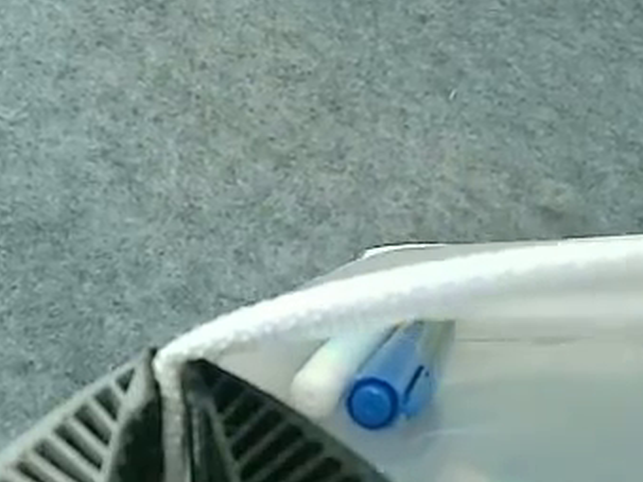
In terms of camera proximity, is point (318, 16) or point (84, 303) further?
point (318, 16)

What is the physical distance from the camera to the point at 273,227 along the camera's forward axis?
322mm

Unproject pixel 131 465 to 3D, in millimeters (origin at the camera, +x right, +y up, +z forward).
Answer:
(-25, -30, 111)

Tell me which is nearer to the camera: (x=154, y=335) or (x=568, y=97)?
(x=154, y=335)

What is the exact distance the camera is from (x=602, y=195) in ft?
1.170

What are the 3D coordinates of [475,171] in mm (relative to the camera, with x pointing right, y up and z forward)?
(62, 28, 350)

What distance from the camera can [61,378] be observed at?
0.282 metres

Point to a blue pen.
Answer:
(384,386)

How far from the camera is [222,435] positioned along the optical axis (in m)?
0.112

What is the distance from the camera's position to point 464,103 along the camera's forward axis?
0.365m

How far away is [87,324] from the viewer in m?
0.292

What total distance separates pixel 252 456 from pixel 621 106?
0.316m

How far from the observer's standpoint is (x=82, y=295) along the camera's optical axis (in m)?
0.297

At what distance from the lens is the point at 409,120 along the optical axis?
35.6cm

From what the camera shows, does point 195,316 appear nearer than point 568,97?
Yes

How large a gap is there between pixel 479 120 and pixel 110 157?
0.152 metres

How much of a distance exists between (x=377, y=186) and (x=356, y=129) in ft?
0.089
